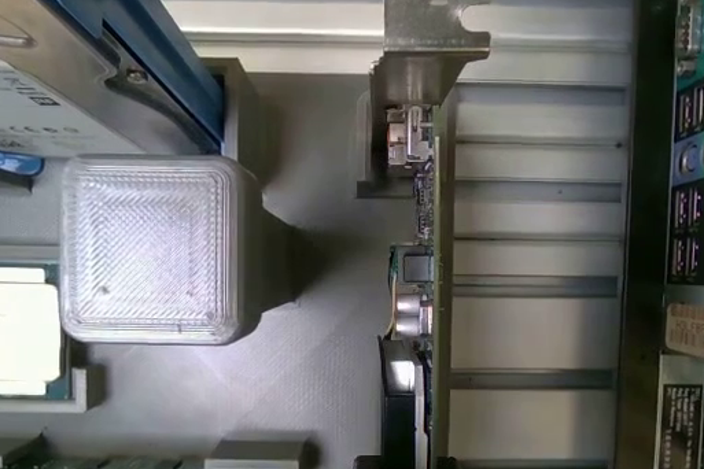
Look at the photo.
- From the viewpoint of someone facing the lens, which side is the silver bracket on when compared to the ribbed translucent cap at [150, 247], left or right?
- left
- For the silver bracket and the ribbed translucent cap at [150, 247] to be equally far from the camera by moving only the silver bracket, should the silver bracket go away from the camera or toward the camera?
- toward the camera
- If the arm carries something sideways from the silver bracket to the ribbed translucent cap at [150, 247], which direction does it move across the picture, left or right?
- left
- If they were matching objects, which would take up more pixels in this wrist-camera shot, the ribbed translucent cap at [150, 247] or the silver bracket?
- the ribbed translucent cap
